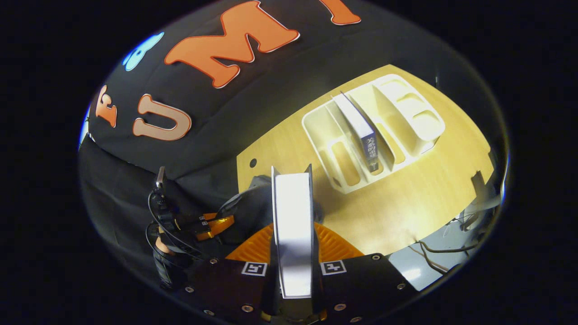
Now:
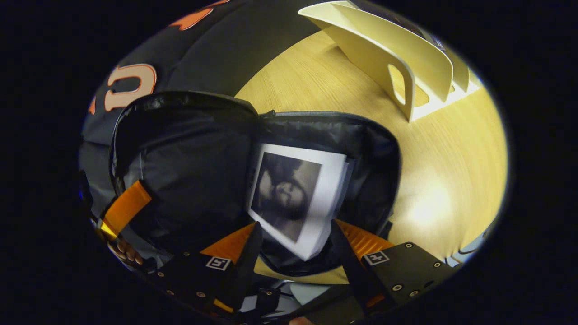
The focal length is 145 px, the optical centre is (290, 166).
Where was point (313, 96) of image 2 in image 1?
[301, 169]
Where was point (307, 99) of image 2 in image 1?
[297, 169]
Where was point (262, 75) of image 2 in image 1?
[269, 137]
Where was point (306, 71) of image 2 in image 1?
[299, 148]
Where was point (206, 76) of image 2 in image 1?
[229, 133]
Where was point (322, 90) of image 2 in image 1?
[306, 166]
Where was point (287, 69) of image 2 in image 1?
[287, 141]
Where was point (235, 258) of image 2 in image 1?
on the gripper
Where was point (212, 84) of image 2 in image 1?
[233, 138]
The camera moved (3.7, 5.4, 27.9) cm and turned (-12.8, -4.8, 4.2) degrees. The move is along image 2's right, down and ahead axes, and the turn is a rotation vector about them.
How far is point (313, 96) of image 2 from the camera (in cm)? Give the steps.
Same point in image 1: (301, 169)
Lens distortion: too large to triangulate
Depth ~ 28.0 cm
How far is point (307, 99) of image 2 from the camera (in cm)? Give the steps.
Same point in image 1: (297, 169)
Lens distortion: too large to triangulate
Depth ~ 29.0 cm
